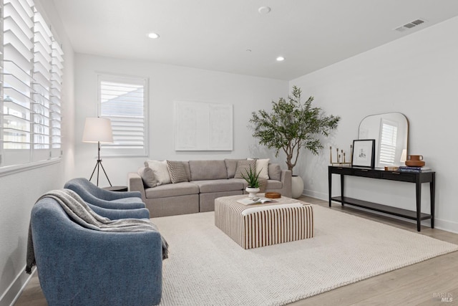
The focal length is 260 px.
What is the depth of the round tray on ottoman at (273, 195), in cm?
325.0
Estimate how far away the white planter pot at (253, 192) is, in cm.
311.9
